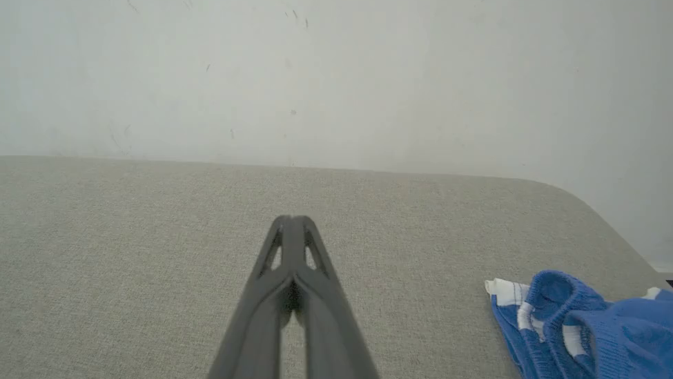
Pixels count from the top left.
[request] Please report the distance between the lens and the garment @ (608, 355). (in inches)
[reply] 8.1in
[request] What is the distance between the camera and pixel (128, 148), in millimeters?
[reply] 686mm
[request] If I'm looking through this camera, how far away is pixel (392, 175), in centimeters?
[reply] 51.6cm
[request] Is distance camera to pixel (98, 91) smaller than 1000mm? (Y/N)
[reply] Y
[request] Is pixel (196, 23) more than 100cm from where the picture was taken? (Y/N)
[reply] N
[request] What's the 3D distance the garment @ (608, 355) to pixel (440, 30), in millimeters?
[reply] 478mm
